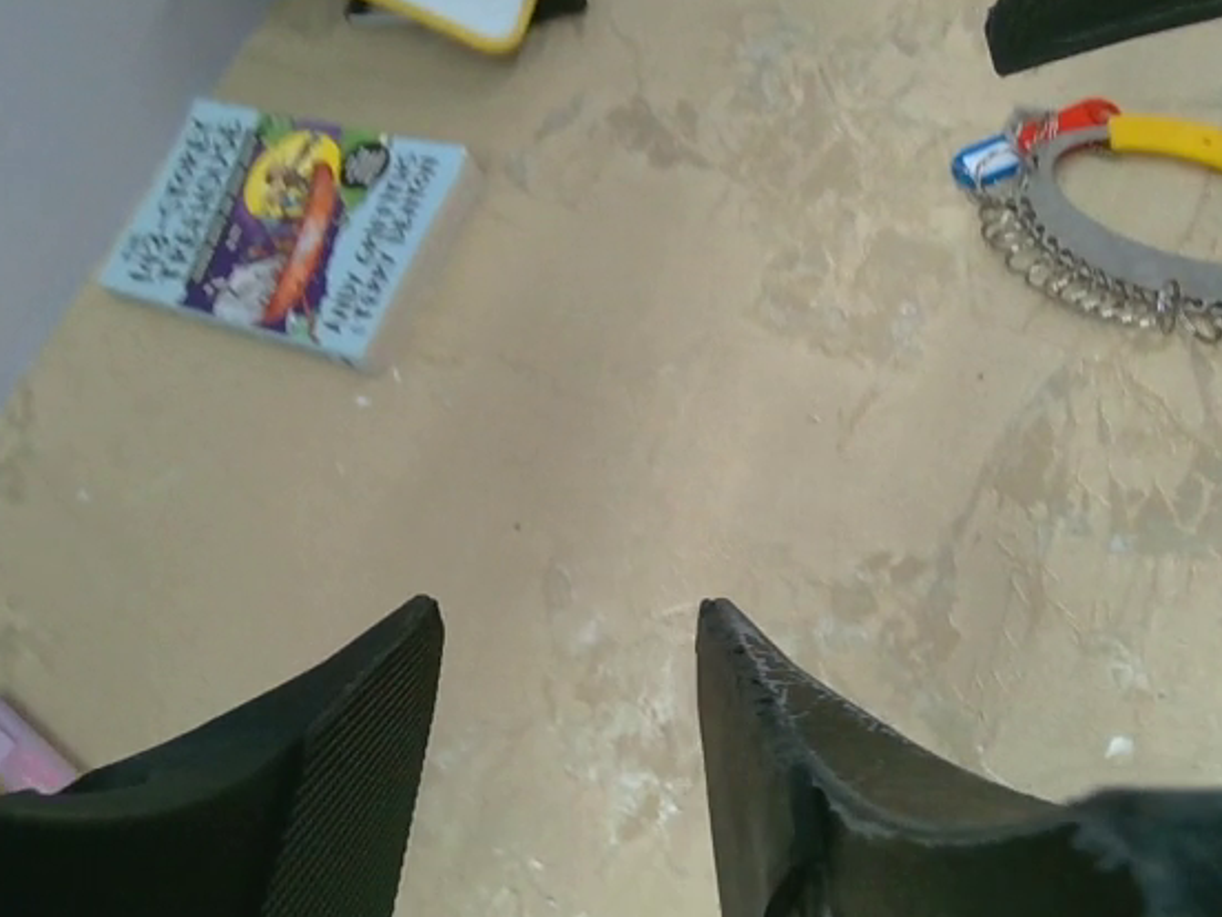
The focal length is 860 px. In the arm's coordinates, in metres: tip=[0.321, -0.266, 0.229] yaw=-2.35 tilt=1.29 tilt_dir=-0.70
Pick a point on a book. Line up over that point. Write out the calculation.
Book: at (284, 229)
Going straight down, the gripper lands at: (734, 767)
Offset right in the image ≈ -0.225 m
Offset up in the image ≈ 0.287 m
Image right, in the arm's axes = (cos(yaw), sin(yaw)) = (cos(-2.35), sin(-2.35)) = (-0.703, -0.711)
Image up, in the arm's axes = (-sin(yaw), cos(yaw)) = (0.711, -0.703)
Move = offset right × image right + offset up × image up = -0.225 × (-0.703, -0.711) + 0.287 × (0.711, -0.703) = (0.362, -0.042) m
New position = tip + move = (0.321, -0.266) + (0.362, -0.042) = (0.683, -0.308) m
Length of the move = √(0.362² + (-0.042)²) = 0.364 m
Lined up to begin with (within 0.02 m)? 0.364 ≥ 0.02, so no
